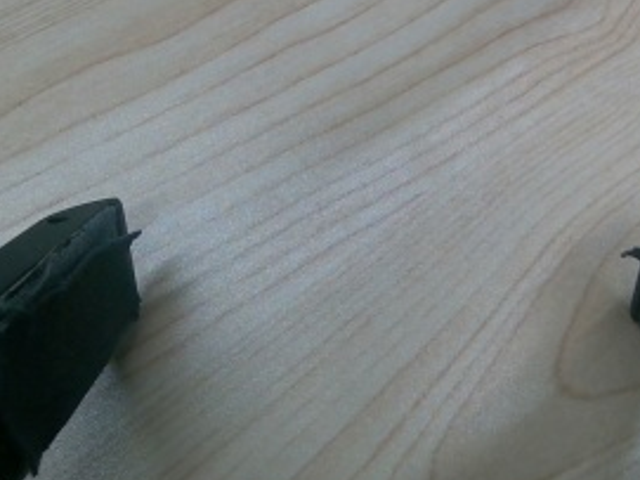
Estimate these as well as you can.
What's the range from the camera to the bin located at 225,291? not in frame
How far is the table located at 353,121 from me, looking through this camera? about 11.1 centimeters
